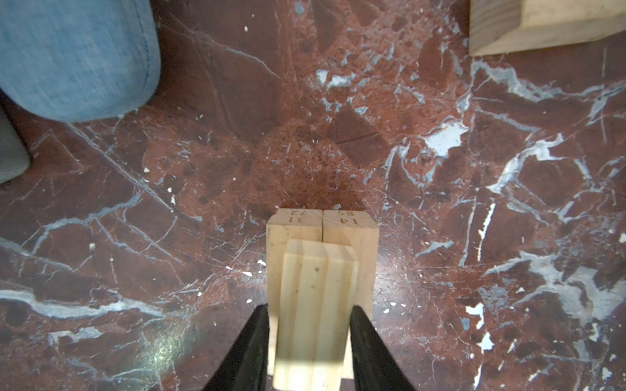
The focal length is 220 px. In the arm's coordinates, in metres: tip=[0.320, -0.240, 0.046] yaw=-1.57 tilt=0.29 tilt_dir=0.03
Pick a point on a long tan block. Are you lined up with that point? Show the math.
Long tan block: pixel (292, 223)
Spot straight below the gripper: (310, 321)
Gap right in the picture: about -0.008 m
Gap up in the picture: about 0.037 m
Picture right, in the arm's axes = (cos(yaw), sin(yaw)) = (cos(-1.57), sin(-1.57)) = (0.001, -1.000)
Picture up, in the arm's axes = (-sin(yaw), cos(yaw)) = (1.000, 0.001)
Move = gap right * picture right + gap up * picture up = -0.008 * (0.001, -1.000) + 0.037 * (1.000, 0.001) = (0.037, 0.008) m
New position = tip + move = (0.320, -0.240) + (0.037, 0.008) = (0.357, -0.232) m
Distance to move = sqrt(0.037^2 + 0.008^2) = 0.038 m
Lined up (within 0.02 m)? 0.038 >= 0.02, so no
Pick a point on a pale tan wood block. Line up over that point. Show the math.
Pale tan wood block: pixel (320, 267)
Spot straight below the gripper: (310, 321)
Gap right in the picture: about 0.004 m
Gap up in the picture: about 0.027 m
Picture right, in the arm's axes = (cos(yaw), sin(yaw)) = (cos(-1.57), sin(-1.57)) = (0.001, -1.000)
Picture up, in the arm's axes = (-sin(yaw), cos(yaw)) = (1.000, 0.001)
Move = gap right * picture right + gap up * picture up = 0.004 * (0.001, -1.000) + 0.027 * (1.000, 0.001) = (0.027, -0.004) m
New position = tip + move = (0.320, -0.240) + (0.027, -0.004) = (0.347, -0.244) m
Distance to move = sqrt(0.027^2 + (-0.004)^2) = 0.027 m
Lined up already (within 0.02 m)? 0.027 >= 0.02, so no
